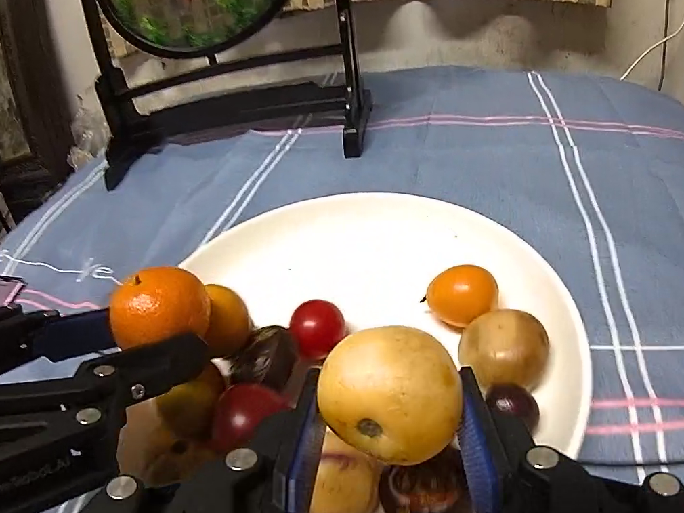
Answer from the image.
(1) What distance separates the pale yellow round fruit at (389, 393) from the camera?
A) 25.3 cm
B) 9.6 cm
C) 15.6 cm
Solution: B
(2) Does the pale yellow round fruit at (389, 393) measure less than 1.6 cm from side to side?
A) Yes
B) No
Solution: B
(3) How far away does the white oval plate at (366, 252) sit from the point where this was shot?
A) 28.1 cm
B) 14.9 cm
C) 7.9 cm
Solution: A
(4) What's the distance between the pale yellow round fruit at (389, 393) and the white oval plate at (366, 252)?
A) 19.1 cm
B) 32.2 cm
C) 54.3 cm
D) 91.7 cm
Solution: A
